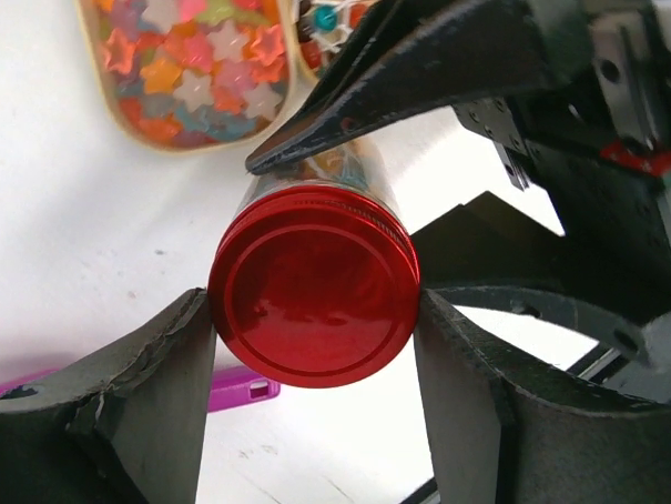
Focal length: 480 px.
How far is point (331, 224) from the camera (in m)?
0.132
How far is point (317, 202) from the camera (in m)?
0.132
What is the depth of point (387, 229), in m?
0.136
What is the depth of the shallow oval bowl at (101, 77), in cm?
24.5
